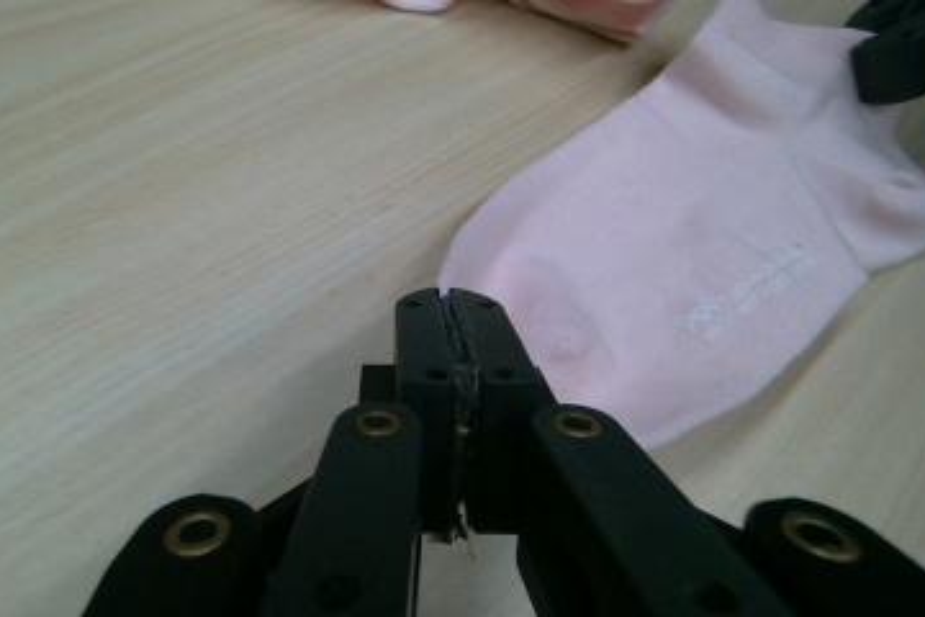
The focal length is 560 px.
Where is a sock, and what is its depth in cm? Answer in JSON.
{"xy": [677, 248], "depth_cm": 13.7}
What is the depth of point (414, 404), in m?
0.079
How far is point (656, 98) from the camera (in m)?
0.173
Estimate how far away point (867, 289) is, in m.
0.160
